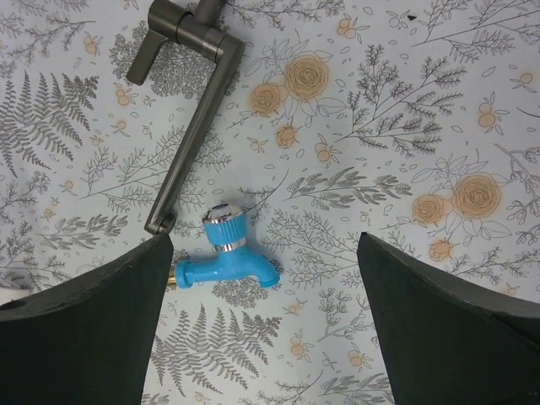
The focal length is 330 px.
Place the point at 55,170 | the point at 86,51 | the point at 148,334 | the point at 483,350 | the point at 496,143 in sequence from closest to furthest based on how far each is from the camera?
the point at 483,350 < the point at 148,334 < the point at 496,143 < the point at 86,51 < the point at 55,170

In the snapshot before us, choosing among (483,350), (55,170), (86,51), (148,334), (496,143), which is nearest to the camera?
(483,350)

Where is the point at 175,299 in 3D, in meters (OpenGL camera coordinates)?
(-0.097, -0.099, -0.343)

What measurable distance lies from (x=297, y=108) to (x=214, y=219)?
4.90 inches

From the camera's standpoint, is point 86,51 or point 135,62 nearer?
point 135,62

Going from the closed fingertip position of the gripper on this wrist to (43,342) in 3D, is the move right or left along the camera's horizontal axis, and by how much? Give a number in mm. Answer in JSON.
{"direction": "left", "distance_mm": 42}

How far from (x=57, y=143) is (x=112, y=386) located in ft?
1.06

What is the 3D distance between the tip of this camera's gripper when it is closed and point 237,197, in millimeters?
173

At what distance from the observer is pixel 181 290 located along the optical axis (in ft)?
1.12

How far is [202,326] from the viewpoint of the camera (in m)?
0.34

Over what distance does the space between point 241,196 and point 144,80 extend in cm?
13.7

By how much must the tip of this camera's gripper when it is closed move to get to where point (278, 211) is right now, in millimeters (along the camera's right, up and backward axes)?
(11, 10, -165)

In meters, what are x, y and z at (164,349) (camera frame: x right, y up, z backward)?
(-0.112, -0.157, -0.353)

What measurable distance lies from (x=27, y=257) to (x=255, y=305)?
0.26 m

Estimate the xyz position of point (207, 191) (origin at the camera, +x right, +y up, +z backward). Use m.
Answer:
(-0.059, 0.011, -0.322)

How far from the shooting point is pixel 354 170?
29.9 cm

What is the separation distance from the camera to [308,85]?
11.62 inches

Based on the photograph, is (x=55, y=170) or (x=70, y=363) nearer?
(x=70, y=363)

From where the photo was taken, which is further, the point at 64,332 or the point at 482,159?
the point at 482,159

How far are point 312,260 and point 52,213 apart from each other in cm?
28.0

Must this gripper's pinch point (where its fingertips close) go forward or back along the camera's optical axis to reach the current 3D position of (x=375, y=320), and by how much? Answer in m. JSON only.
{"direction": "back", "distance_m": 0.020}

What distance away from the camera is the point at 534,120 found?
27.1cm

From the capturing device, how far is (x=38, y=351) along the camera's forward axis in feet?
0.21

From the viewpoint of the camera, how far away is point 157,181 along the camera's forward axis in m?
0.33

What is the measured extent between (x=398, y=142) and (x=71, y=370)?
0.929ft

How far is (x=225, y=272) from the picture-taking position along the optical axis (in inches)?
12.06

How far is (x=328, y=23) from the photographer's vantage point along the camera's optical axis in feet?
0.94
